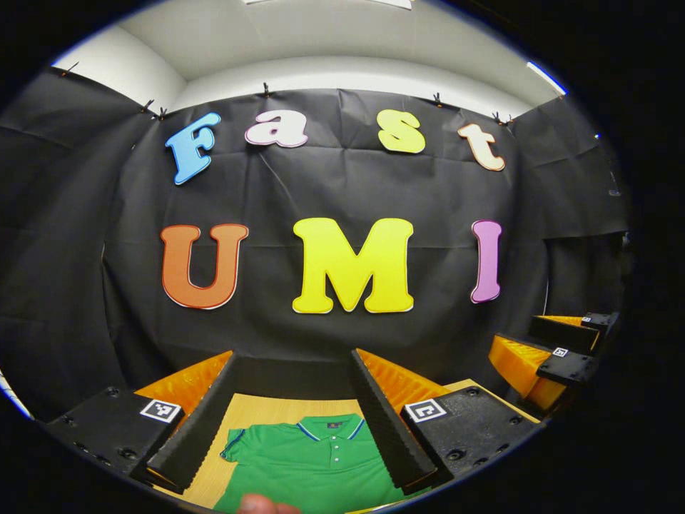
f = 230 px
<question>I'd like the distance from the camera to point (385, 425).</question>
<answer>2.7 in</answer>
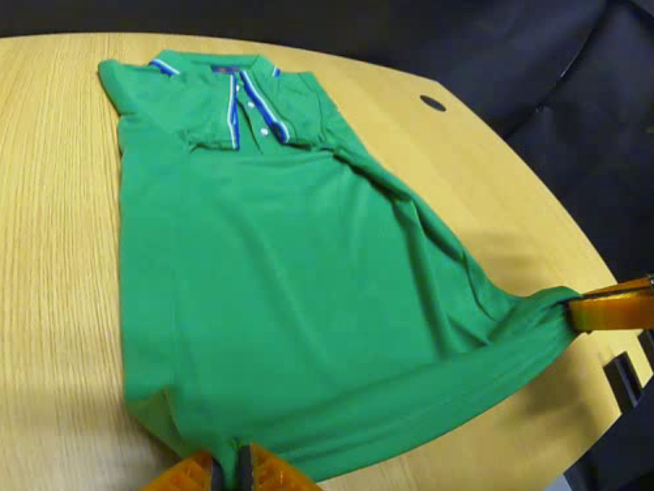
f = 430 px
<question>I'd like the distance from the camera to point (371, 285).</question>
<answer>12.0 in</answer>
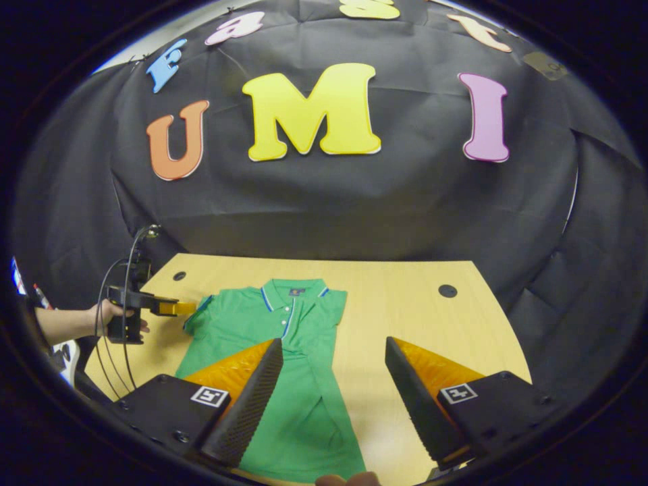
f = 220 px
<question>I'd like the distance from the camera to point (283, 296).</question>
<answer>21.0 in</answer>
